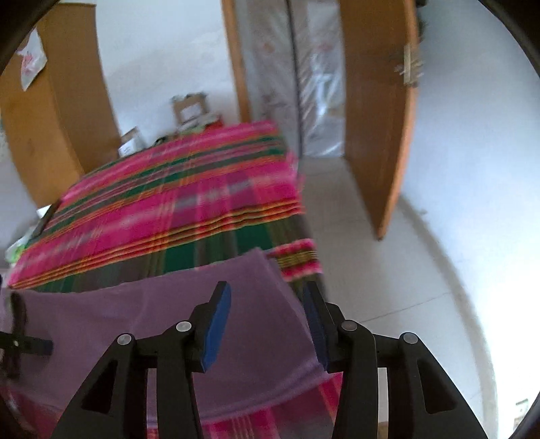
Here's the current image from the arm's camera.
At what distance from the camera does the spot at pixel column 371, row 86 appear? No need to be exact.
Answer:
864mm
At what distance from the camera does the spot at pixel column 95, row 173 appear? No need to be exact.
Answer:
475mm
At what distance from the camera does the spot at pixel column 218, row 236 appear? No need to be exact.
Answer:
218mm
